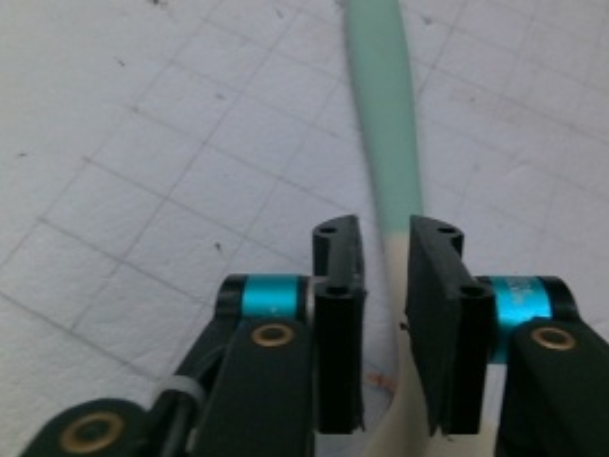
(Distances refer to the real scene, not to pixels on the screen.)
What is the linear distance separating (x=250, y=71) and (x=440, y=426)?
114 mm

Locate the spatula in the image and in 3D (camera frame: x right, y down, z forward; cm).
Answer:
(383,109), at (2.3, -3.5, 14.3)

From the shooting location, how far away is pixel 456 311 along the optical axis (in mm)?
71

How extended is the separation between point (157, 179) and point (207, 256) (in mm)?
26

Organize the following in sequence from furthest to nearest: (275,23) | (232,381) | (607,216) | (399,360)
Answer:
1. (275,23)
2. (607,216)
3. (399,360)
4. (232,381)

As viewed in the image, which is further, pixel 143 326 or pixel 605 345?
pixel 143 326

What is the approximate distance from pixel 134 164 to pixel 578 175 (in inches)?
4.99

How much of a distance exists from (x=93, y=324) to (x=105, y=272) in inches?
0.51

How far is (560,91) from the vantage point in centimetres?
15.3

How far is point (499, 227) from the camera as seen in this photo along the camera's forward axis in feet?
0.433

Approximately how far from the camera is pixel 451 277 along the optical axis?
7.8 centimetres

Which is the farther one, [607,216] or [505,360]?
[607,216]

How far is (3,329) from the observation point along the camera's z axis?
11.6 cm

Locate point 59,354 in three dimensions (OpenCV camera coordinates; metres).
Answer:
(-0.055, 0.029, 0.114)

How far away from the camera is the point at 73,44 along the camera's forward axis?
0.152 m

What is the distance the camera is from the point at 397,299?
106mm

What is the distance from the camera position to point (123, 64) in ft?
0.490

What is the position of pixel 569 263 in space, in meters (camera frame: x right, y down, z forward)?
(0.072, 0.010, 0.128)
